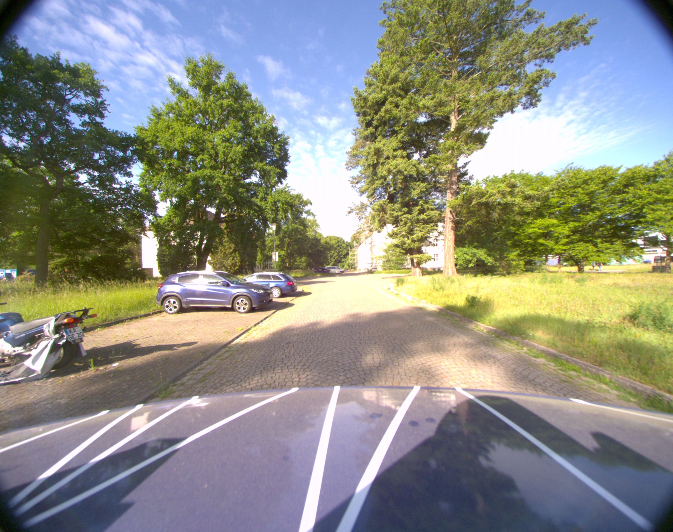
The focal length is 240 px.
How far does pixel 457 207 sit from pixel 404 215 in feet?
13.2

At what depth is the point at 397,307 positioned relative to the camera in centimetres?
962

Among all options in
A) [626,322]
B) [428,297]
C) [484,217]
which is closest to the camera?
[626,322]

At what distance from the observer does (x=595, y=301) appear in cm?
743

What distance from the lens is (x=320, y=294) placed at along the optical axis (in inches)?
600

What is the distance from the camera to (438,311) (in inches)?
341

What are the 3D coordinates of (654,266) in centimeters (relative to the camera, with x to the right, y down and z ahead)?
(3456, -28, 2575)

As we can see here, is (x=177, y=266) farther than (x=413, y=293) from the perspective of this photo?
Yes

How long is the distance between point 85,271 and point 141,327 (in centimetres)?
2577

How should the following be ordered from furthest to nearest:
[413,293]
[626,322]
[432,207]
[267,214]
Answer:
[267,214] → [432,207] → [413,293] → [626,322]

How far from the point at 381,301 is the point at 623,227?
28.1 metres

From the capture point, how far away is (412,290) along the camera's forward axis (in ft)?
45.8

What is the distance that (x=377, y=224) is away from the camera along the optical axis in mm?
22142

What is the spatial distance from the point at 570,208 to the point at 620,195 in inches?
203

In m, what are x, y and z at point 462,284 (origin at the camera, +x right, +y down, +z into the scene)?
(6.54, 0.85, 12.45)

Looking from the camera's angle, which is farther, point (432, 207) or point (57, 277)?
point (57, 277)

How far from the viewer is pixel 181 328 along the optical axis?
7207 millimetres

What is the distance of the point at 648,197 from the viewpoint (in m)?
18.7

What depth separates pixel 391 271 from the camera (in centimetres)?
4620

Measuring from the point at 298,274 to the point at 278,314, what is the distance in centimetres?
3530

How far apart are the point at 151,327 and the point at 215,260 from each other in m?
43.6

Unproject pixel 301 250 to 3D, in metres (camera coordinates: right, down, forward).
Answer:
(-9.62, -4.89, 62.78)

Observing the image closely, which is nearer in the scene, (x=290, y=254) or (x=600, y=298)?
(x=600, y=298)
